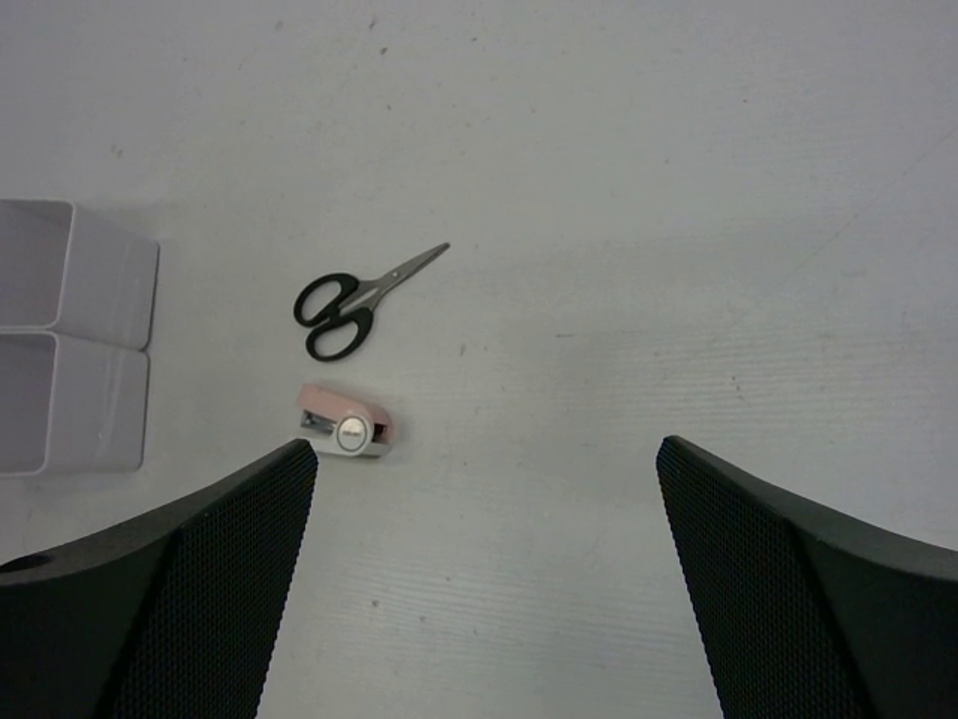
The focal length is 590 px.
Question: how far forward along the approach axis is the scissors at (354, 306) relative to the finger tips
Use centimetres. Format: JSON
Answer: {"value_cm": 19.8}

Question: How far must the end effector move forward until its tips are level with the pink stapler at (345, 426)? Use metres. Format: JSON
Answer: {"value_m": 0.114}

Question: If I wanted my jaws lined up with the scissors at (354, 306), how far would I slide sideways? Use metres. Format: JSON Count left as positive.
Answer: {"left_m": 0.089}

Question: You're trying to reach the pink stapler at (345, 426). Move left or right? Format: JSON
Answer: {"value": "left"}

